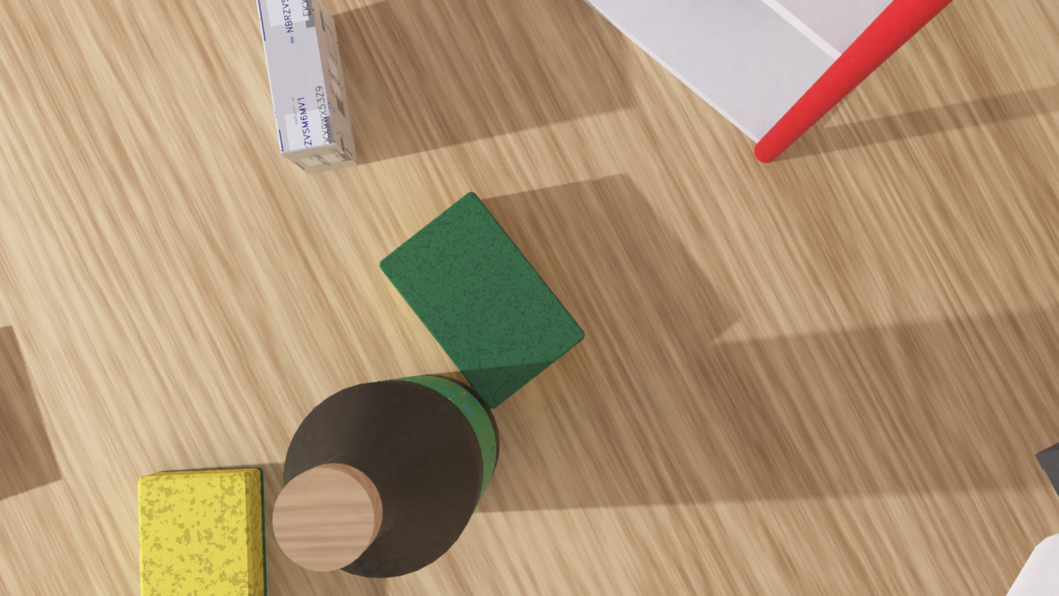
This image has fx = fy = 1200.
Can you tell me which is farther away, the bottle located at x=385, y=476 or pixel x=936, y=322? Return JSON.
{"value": "pixel x=936, y=322"}
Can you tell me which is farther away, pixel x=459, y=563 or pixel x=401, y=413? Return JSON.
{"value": "pixel x=459, y=563"}
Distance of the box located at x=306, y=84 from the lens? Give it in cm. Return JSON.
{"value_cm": 59.7}
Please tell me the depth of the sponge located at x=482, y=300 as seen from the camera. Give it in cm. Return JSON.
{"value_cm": 62.1}
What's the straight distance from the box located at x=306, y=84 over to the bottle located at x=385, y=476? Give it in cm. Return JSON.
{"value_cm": 26.8}
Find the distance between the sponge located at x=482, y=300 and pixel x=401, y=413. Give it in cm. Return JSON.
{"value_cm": 17.9}
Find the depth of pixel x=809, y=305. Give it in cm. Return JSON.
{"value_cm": 65.3}
